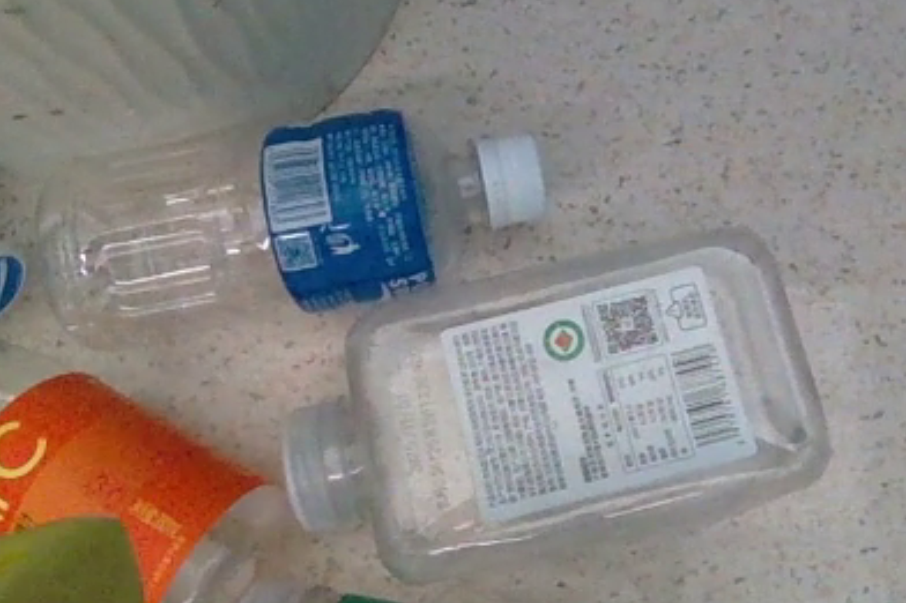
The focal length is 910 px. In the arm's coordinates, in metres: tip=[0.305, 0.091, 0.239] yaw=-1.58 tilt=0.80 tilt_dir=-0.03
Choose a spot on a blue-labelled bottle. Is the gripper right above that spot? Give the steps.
Blue-labelled bottle: pixel (336, 211)
Going straight down, the gripper lands at: (568, 550)
Error right in the picture ~ -0.071 m
Error up in the picture ~ 0.099 m
Picture right, in the arm's axes = (cos(yaw), sin(yaw)) = (cos(-1.58), sin(-1.58)) = (-0.009, -1.000)
Picture up, in the arm's axes = (-sin(yaw), cos(yaw)) = (1.000, -0.009)
Move = error right * picture right + error up * picture up = -0.071 * (-0.009, -1.000) + 0.099 * (1.000, -0.009) = (0.100, 0.070) m
New position = tip + move = (0.305, 0.091) + (0.100, 0.070) = (0.405, 0.161) m
Distance to move = sqrt(0.100**2 + 0.070**2) = 0.122 m
Lined up (within 0.02 m)? 0.122 >= 0.02, so no
